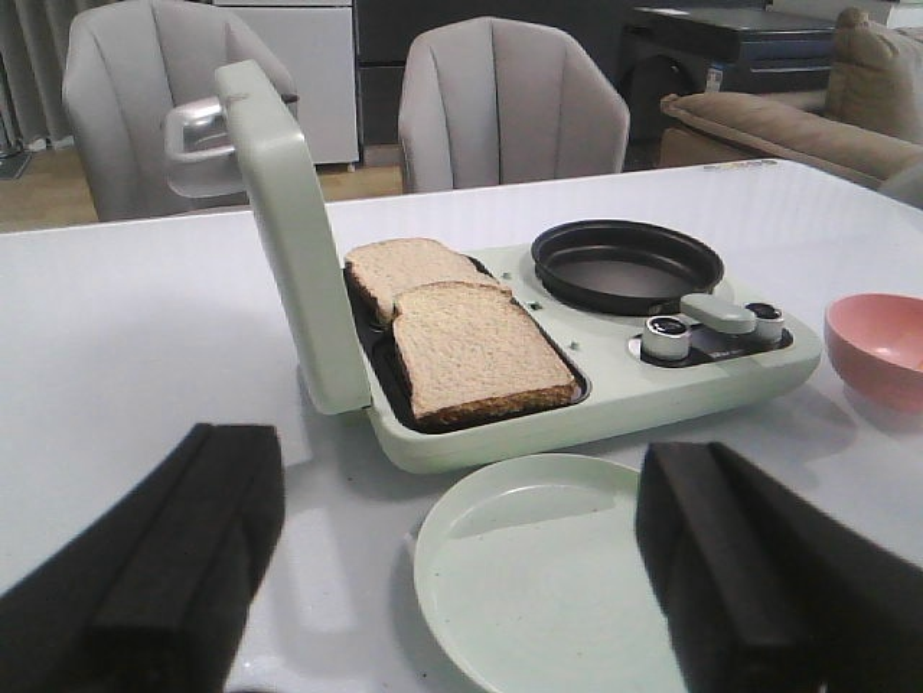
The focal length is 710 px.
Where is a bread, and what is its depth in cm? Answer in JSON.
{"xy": [479, 361], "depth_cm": 47.3}
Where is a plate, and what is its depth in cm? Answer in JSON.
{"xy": [537, 598], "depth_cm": 39.3}
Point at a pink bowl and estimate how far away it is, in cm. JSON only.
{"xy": [873, 331], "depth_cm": 60.7}
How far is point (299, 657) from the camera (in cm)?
36.6
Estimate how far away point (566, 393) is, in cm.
45.7
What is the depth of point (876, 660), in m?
0.065
